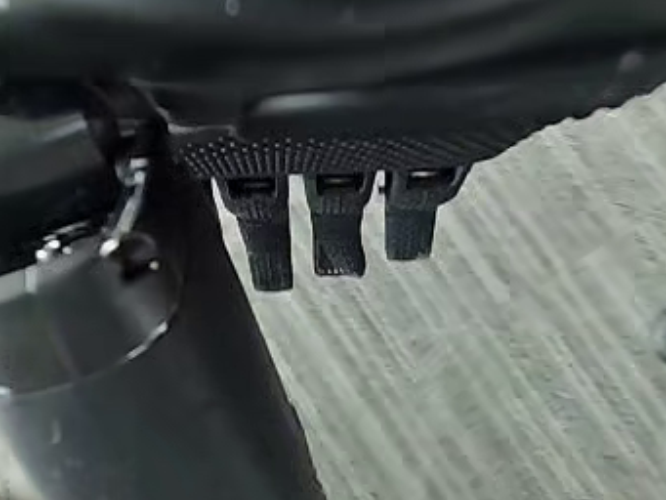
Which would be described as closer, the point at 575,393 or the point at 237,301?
the point at 237,301

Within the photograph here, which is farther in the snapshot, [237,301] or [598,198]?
[598,198]

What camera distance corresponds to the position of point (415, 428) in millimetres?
623

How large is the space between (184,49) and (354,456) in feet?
2.070

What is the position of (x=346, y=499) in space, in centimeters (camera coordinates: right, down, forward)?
(1.6, 27.5, 63.0)

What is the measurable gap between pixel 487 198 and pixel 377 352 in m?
0.193

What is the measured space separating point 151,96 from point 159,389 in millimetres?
33

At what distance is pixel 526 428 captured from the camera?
1.973 ft

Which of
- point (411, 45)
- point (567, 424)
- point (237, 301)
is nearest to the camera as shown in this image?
point (411, 45)

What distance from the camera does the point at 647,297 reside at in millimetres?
596

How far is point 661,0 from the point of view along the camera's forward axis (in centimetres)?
5.4

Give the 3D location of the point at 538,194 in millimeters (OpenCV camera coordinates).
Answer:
(199, -52, 624)

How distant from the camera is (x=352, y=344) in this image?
2.124ft

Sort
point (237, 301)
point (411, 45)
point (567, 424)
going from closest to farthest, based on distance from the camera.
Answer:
1. point (411, 45)
2. point (237, 301)
3. point (567, 424)

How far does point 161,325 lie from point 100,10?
3.3cm

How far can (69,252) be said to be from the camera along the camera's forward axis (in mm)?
60

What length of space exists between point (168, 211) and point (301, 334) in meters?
0.604

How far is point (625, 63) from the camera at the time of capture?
0.188ft

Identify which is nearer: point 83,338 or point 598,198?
point 83,338

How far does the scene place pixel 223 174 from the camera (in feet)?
0.245

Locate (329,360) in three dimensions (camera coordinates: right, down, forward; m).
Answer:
(-0.005, 0.124, 0.651)

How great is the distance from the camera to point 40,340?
0.061 metres

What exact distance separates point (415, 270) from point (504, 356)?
126 millimetres
